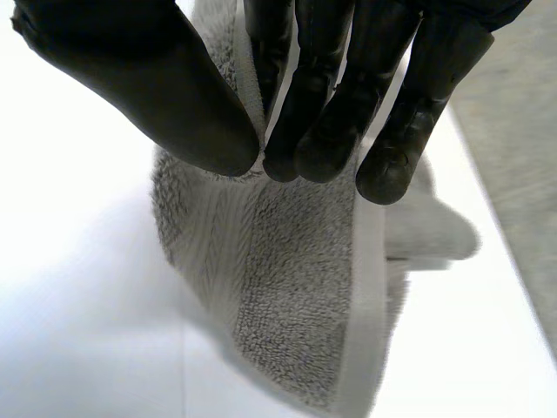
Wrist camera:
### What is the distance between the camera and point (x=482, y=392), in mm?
392 mm, roughly.

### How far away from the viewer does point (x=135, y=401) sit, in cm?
That's 25.4 cm.

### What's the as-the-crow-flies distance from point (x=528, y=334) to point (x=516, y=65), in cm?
About 43.4 cm.

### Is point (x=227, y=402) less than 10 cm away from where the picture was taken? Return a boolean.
false

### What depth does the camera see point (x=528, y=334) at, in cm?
Its depth is about 47.0 cm.

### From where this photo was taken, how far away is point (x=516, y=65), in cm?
Somewhere near 57.6 cm.

